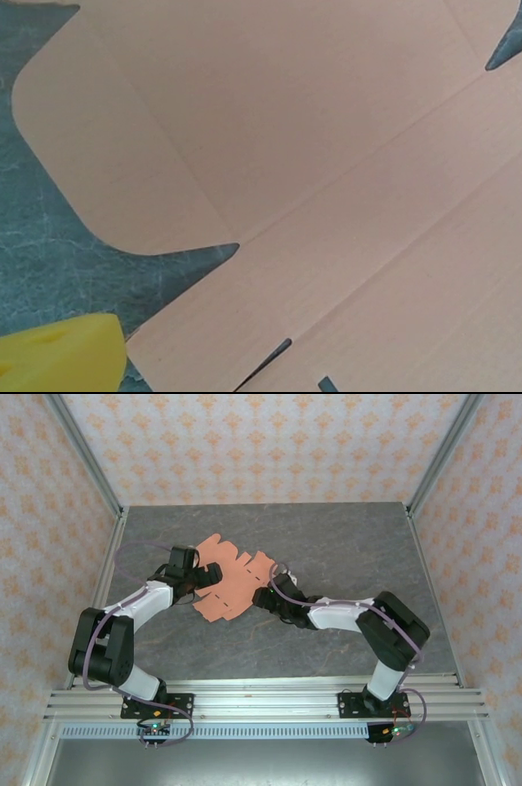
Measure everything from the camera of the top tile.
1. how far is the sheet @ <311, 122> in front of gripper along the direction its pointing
Looks like 4 inches.
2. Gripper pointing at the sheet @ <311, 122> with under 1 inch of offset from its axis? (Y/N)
Y.
